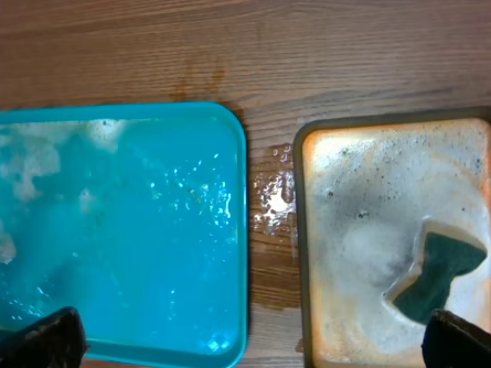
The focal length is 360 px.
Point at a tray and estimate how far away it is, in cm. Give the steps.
Pixel: (94, 191)
Opposite edges: (92, 107), (96, 357)
Size in pixels = √((96 − 92)² + (357 − 107)²) = 250 px
Real size ≈ 30.5 cm
Distance = focal length × real size ÷ size in pixels = 360 × 30.5 ÷ 250 = 43.9 cm
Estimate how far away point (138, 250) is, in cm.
42.4
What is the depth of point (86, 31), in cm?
42.1
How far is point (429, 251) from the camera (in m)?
0.323
